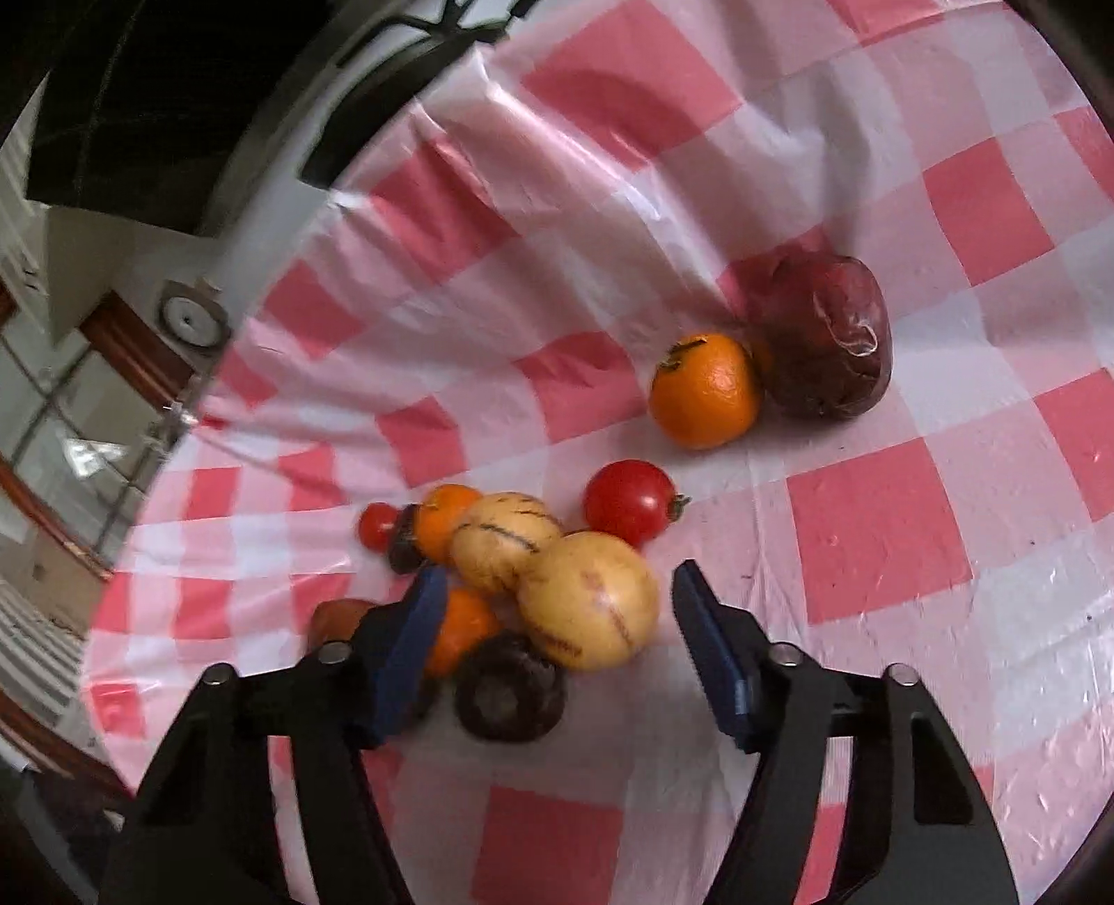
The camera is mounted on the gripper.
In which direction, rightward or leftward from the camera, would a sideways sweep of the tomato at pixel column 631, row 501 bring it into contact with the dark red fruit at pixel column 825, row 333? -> rightward
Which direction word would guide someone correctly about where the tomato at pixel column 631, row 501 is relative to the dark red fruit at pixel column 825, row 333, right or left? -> left
